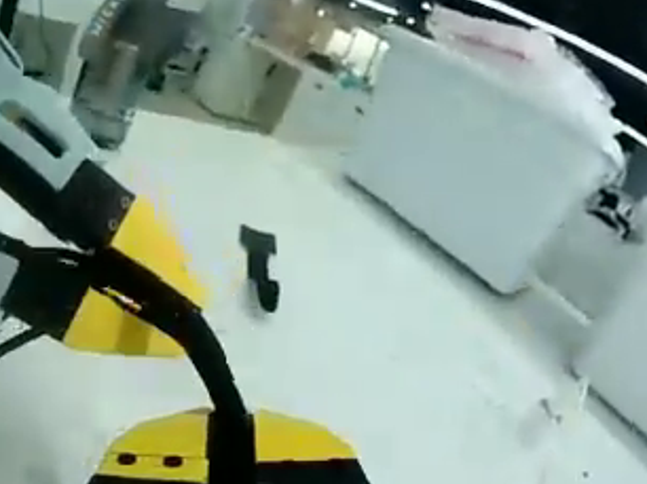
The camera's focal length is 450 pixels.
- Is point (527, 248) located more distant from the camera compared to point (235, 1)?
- no
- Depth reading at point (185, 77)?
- 152.7 inches
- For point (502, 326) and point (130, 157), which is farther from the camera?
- point (502, 326)
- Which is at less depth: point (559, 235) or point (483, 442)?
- point (483, 442)
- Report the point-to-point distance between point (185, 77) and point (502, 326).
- 158.6 inches
